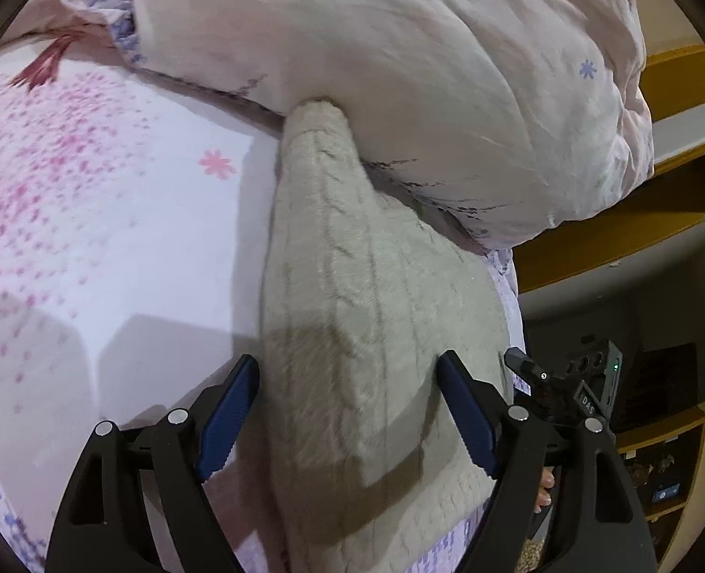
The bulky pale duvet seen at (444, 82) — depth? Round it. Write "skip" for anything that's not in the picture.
Around 12 cm.
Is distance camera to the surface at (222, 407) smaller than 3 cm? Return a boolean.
False
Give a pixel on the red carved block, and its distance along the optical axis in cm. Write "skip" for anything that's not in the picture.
skip
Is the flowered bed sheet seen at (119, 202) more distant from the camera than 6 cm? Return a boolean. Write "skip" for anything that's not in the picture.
True
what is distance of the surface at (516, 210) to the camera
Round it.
Around 23 cm.
